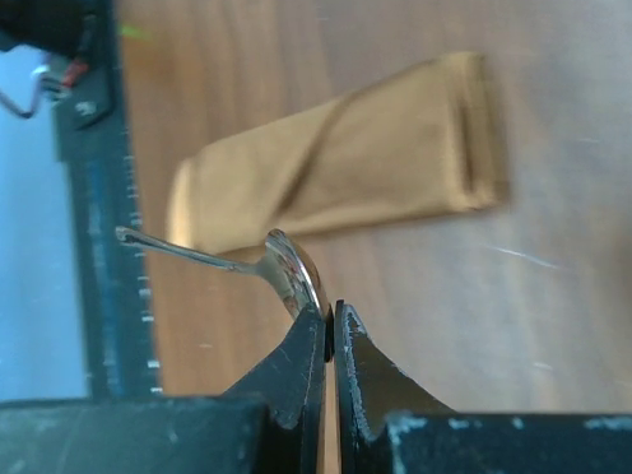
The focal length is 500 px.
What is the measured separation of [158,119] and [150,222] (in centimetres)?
9.5

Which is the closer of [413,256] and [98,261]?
[413,256]

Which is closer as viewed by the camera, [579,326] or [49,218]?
[579,326]

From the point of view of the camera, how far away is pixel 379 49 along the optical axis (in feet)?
1.072

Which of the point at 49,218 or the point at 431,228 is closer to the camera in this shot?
the point at 431,228

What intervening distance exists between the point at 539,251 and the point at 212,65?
304 mm

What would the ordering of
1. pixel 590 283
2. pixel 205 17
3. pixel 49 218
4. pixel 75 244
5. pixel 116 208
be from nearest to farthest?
pixel 590 283 → pixel 205 17 → pixel 116 208 → pixel 75 244 → pixel 49 218

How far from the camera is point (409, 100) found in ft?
0.951

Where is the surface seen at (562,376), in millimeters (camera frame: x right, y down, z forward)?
(128, 72, 251)

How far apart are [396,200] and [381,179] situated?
18mm

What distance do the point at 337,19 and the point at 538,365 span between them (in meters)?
0.257

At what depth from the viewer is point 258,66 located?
0.394m

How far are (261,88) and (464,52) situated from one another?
0.564 feet

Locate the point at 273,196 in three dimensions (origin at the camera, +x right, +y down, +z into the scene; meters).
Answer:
(-0.029, -0.027, 0.346)

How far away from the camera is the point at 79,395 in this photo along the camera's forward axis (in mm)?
528

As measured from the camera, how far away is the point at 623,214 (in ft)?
0.780

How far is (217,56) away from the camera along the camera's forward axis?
16.66 inches

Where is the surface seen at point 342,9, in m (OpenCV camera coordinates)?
(0.018, -0.156, 0.347)

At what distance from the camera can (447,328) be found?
290mm

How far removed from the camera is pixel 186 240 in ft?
1.260

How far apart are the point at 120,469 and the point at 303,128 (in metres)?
0.319

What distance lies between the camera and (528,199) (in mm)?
266

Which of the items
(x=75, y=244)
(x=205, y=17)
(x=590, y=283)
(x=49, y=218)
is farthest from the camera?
(x=49, y=218)
